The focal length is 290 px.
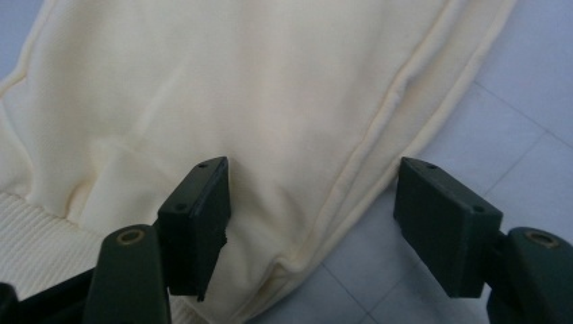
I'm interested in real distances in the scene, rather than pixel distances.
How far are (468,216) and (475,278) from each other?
0.59 inches

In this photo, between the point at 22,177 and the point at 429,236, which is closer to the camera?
the point at 429,236

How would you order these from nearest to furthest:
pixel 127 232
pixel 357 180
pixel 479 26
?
1. pixel 127 232
2. pixel 357 180
3. pixel 479 26

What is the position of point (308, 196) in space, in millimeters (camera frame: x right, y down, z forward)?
(7, 11, 95)

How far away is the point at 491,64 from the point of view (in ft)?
0.391

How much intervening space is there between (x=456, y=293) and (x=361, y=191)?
4.2 cm

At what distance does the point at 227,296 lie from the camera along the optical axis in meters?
0.091

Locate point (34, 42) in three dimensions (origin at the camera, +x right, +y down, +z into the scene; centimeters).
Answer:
(-12.9, -6.1, 15.0)

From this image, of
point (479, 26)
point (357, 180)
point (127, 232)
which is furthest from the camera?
point (479, 26)

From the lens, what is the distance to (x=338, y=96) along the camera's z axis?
119mm

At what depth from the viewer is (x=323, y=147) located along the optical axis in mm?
100

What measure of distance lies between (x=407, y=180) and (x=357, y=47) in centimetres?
5.8

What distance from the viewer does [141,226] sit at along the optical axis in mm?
68

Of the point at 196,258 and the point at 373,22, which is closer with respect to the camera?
the point at 196,258

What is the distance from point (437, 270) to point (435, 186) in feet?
0.068

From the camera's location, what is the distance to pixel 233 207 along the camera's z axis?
0.334 ft

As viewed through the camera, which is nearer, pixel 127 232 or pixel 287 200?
pixel 127 232

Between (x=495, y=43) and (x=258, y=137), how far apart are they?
4.18 inches

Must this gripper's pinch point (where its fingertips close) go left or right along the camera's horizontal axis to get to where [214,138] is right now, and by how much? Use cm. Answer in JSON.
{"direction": "left", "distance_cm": 3.6}

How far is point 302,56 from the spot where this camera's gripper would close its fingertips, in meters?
0.048

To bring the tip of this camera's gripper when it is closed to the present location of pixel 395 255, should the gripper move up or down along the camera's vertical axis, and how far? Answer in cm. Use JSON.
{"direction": "down", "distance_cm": 2.7}

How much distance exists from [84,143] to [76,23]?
64 millimetres

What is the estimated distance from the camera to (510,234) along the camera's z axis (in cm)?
6.2

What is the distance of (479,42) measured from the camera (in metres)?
0.120

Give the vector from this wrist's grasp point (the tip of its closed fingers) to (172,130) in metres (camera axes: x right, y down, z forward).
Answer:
(-0.055, -0.019, 0.006)

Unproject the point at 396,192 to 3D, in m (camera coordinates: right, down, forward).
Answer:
(0.035, 0.010, 0.093)

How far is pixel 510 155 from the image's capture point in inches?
4.26
